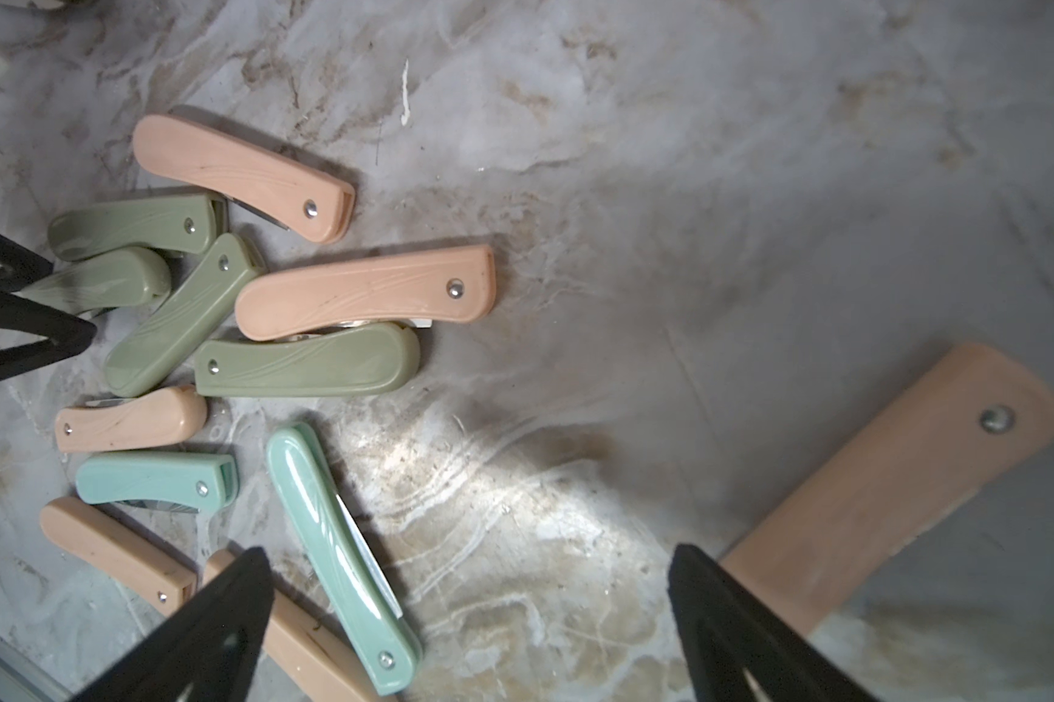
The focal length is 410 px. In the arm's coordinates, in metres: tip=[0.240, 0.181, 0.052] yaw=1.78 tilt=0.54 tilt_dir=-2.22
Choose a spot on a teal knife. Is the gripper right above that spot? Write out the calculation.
Teal knife: at (386, 645)
Where the gripper would land: (518, 497)
Gap right in the picture ≈ -0.044 m
Gap up in the picture ≈ -0.054 m
Picture right, in the arm's axes = (cos(yaw), sin(yaw)) = (cos(1.78), sin(1.78)) = (-0.208, 0.978)
Picture up, in the arm's axes = (-sin(yaw), cos(yaw)) = (-0.978, -0.208)
Move = gap right × picture right + gap up × picture up = -0.044 × (-0.208, 0.978) + (-0.054) × (-0.978, -0.208) = (0.062, -0.032) m
Goal = tip + move = (0.240, 0.181) + (0.062, -0.032) = (0.302, 0.149) m
Length of the move = √(0.062² + (-0.032)²) = 0.070 m
Lined up (within 0.02 m)? 0.070 ≥ 0.02, so no
